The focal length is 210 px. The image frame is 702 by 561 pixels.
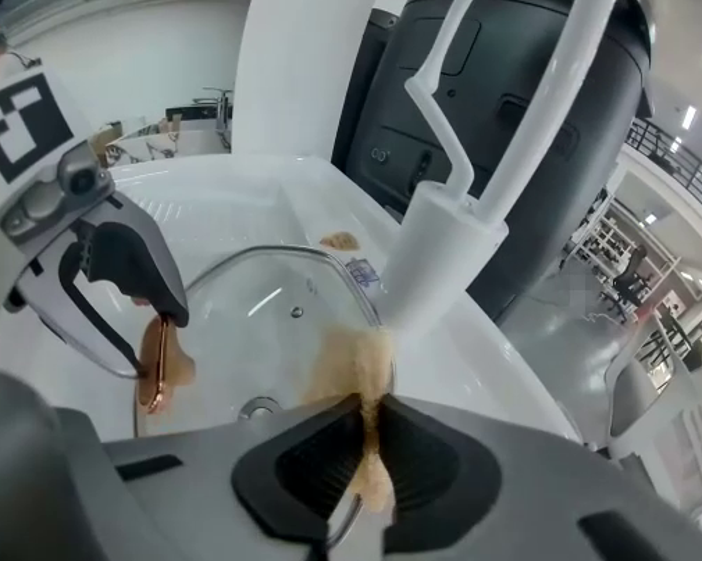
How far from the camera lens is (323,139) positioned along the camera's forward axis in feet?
1.54

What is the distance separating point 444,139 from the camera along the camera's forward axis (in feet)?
0.32

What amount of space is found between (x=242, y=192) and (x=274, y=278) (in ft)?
0.85

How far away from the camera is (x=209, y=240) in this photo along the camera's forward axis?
0.29 metres

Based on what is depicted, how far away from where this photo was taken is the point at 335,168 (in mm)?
392

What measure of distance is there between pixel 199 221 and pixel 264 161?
0.19 meters

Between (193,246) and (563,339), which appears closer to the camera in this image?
(193,246)

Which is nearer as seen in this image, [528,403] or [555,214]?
[528,403]

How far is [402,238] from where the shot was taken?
4.74 inches

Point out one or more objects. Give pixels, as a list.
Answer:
- handle (156, 358)
- lid (271, 308)

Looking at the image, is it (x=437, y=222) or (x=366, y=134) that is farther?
(x=366, y=134)

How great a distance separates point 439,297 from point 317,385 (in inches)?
3.73

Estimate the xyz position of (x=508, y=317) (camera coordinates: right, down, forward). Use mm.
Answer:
(357, 82, 394)

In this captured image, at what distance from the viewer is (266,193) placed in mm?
397

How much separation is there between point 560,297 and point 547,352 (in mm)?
885

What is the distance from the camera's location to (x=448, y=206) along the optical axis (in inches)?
3.51

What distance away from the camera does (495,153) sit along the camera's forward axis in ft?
0.86

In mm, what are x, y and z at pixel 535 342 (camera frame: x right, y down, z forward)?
(1362, 452, 1162)
